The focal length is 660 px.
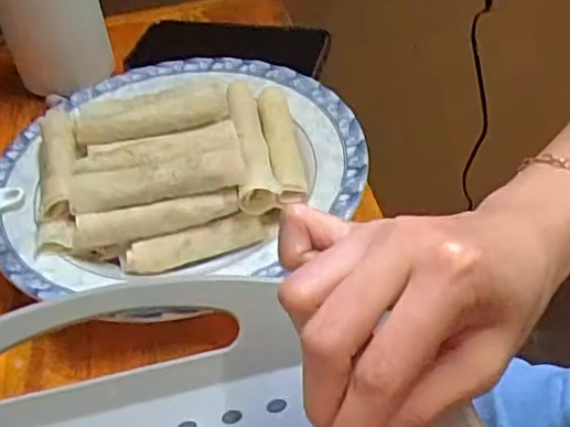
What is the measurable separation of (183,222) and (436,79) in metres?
0.600

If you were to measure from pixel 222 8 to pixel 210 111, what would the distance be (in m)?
0.236

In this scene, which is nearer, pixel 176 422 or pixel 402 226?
pixel 402 226

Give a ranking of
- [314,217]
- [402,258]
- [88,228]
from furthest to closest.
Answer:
[88,228] → [314,217] → [402,258]

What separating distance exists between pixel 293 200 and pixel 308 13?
40.9 centimetres

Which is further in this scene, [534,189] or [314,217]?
[534,189]

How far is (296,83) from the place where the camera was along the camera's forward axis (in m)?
0.444

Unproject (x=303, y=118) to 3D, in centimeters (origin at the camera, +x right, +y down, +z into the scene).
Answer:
(1.2, -6.1, 42.4)

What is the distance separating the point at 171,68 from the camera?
0.469m

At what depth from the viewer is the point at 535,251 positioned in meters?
0.247

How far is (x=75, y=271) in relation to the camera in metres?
0.346

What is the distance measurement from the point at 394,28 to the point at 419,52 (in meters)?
0.067

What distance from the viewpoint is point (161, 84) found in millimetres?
467

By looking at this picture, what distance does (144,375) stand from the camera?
308 mm

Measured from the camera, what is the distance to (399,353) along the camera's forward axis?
20.2 centimetres

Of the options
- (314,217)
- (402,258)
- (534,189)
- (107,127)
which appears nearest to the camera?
(402,258)

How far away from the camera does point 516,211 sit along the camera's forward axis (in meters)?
0.273

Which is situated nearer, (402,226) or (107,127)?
(402,226)

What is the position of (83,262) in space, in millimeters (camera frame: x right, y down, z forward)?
(-111, 27, 362)

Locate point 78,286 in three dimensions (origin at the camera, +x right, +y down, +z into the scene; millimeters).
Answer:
(-105, 37, 336)

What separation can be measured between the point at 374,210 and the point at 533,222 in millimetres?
149

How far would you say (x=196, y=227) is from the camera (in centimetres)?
36.1

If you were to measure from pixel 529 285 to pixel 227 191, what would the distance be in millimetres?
176
